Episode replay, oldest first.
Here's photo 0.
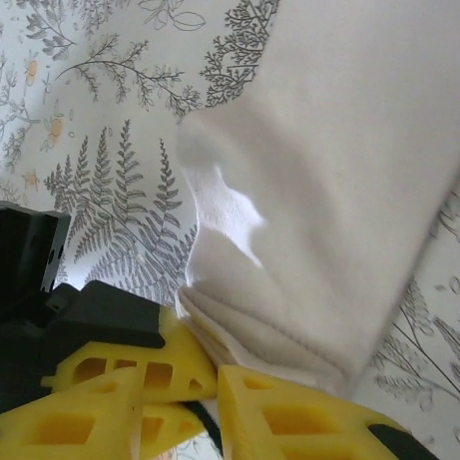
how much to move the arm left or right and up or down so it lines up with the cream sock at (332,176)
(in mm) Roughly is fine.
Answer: 54 mm to the right, then 33 mm up.
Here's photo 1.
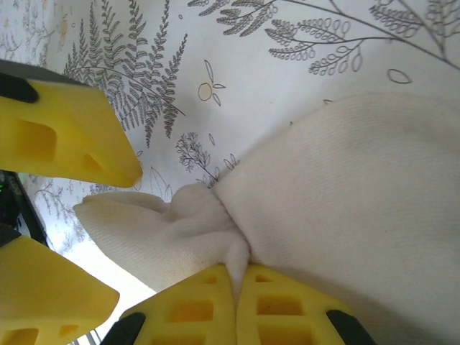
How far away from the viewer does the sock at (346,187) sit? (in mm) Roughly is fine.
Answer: 77 mm.
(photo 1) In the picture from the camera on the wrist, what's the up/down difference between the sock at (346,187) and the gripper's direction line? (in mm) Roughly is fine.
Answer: 35 mm up.
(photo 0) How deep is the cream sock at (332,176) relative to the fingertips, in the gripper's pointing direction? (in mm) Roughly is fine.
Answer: 62 mm.
